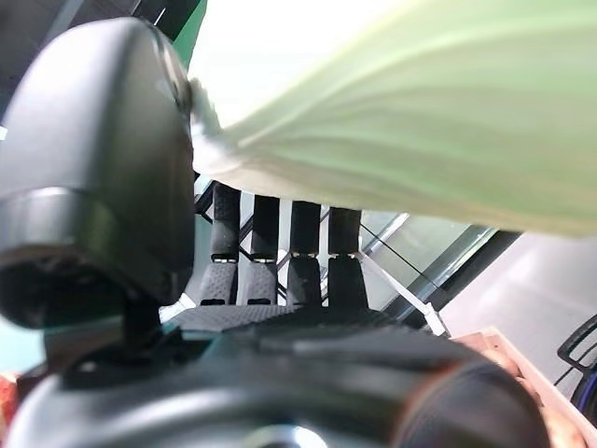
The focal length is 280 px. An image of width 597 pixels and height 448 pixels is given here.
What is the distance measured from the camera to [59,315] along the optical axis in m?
0.050

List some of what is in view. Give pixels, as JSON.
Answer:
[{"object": "cabbage", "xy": [419, 121]}]

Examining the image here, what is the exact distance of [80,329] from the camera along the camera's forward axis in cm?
5.0
